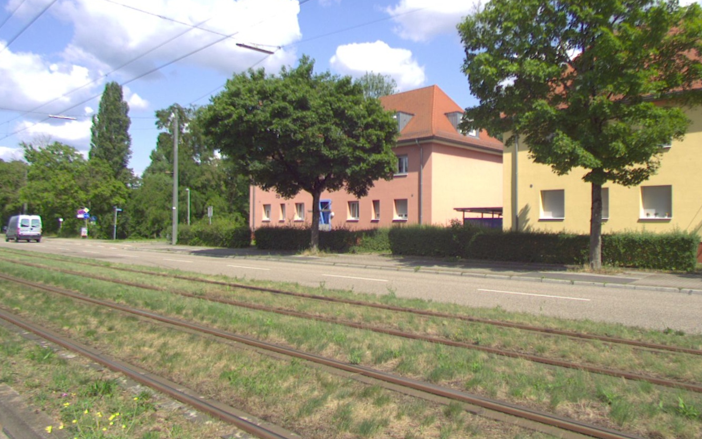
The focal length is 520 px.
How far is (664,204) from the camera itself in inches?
819

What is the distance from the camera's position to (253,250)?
34882mm

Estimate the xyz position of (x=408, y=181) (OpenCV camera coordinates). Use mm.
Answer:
(3780, -2366, 33538)

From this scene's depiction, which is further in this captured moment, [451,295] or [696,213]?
[696,213]

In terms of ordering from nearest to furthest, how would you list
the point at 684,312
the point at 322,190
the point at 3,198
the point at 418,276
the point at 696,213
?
the point at 684,312 → the point at 418,276 → the point at 696,213 → the point at 322,190 → the point at 3,198

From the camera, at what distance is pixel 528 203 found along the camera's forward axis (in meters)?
24.8

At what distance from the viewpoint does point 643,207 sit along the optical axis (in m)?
21.4

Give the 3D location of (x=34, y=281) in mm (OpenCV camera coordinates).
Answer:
(-7746, 1460, 13508)

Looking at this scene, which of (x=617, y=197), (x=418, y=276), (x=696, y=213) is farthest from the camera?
(x=617, y=197)

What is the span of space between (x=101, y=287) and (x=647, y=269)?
16.7 meters

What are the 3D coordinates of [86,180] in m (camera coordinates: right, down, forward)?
(-32.15, -4.70, 66.42)

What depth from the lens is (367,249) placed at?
91.6 feet

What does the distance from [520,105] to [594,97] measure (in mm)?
2808

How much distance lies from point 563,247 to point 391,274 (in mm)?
6878

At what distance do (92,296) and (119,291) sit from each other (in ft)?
2.14

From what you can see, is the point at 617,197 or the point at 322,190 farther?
the point at 322,190

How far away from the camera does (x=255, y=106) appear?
82.1ft

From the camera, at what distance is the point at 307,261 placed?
24790 millimetres

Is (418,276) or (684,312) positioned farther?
(418,276)

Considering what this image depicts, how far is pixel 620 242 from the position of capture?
18152 millimetres

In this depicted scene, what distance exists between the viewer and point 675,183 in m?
20.3

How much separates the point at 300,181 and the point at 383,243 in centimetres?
552

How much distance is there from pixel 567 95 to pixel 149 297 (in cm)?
1450
